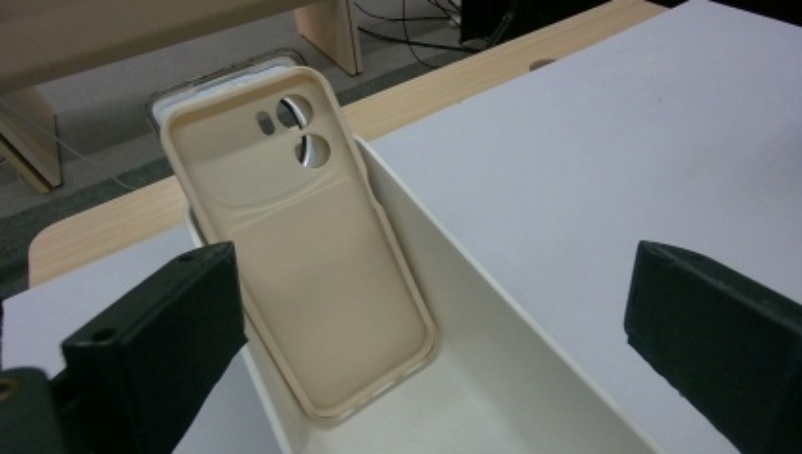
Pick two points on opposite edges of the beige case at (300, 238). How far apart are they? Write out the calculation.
Physical size ≈ 17.3 cm
Edges: (234, 89), (370, 395)
Size in the image = √((370 − 234)² + (395 − 89)²) = 335 px
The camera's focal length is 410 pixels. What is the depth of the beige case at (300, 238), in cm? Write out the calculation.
Depth = focal length × physical size / size in the image = 410 × 17.3 / 335 = 21.2 cm
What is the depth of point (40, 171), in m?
1.41
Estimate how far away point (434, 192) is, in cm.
33.1
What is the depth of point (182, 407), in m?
0.07
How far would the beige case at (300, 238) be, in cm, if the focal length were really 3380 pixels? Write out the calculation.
Depth = focal length × physical size / size in the image = 3380 × 17.3 / 335 = 174.5 cm
